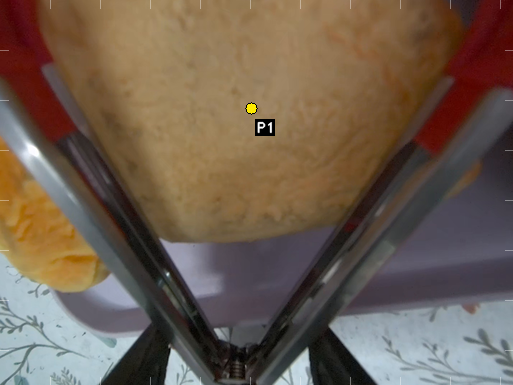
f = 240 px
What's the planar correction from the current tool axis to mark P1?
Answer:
Go 0.4 centimetres right and 7.9 centimetres up.
